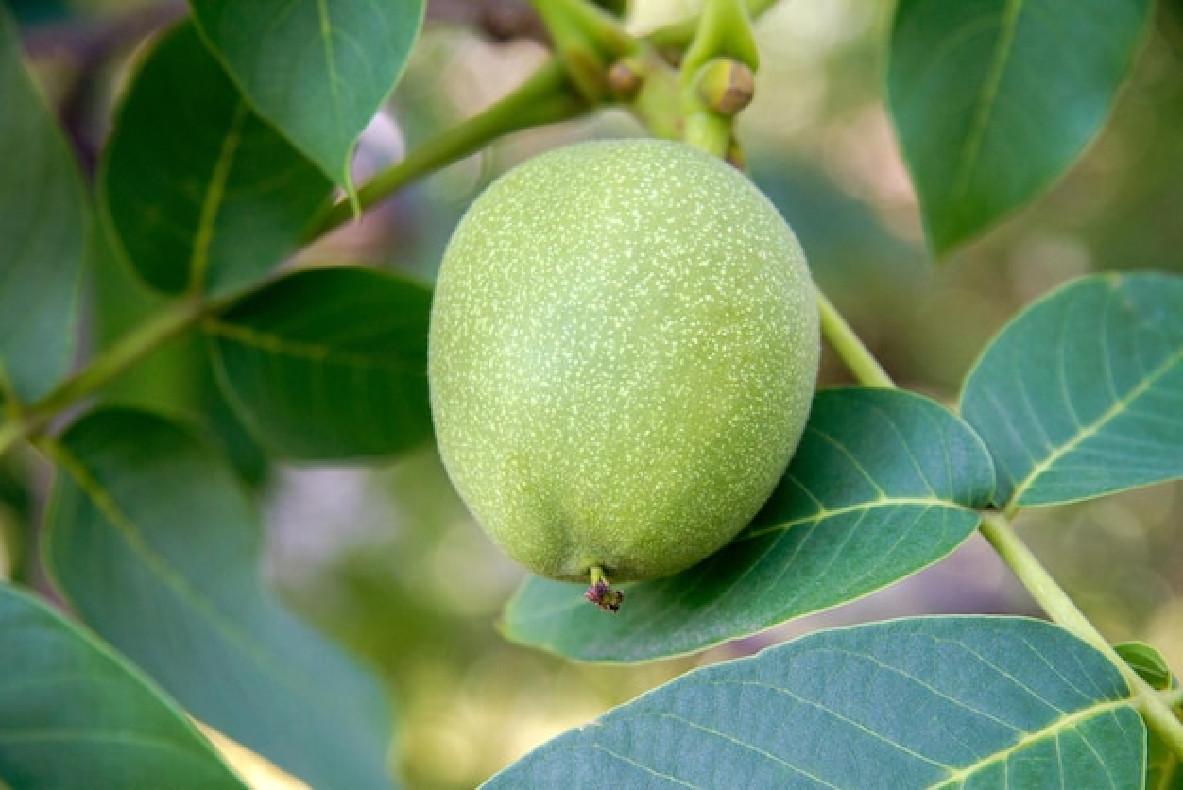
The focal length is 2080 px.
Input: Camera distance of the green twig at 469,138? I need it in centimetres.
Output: 28 centimetres
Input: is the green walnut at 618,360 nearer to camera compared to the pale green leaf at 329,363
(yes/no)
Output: Yes
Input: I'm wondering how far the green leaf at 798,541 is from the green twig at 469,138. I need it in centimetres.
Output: 8 centimetres
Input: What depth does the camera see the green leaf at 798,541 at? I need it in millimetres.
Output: 232 millimetres
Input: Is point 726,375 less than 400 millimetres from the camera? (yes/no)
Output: Yes
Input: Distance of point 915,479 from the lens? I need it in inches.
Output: 9 inches
